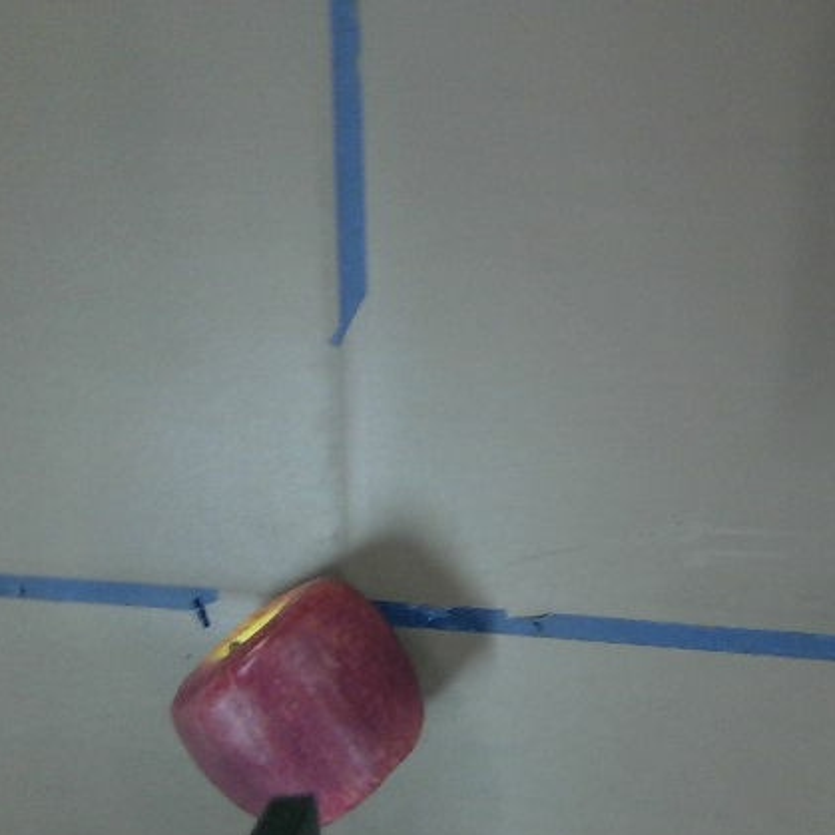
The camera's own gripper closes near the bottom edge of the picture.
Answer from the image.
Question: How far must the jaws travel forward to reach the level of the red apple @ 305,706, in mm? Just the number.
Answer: 120

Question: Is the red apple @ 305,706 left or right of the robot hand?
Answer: left

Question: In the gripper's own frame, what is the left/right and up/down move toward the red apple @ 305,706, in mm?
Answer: 80 left / 25 down

